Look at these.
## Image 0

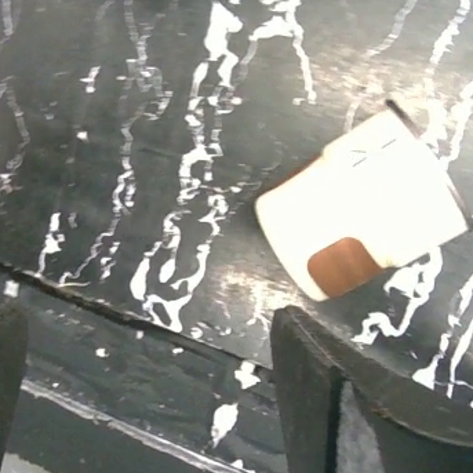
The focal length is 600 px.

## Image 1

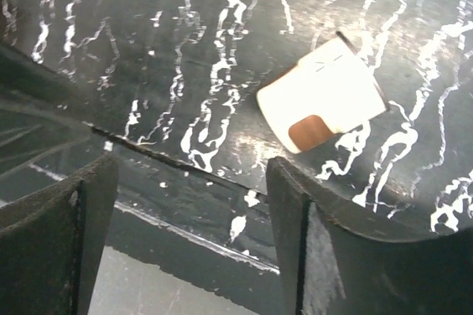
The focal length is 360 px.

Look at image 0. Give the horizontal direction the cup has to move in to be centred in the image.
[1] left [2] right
1
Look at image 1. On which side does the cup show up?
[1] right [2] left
1
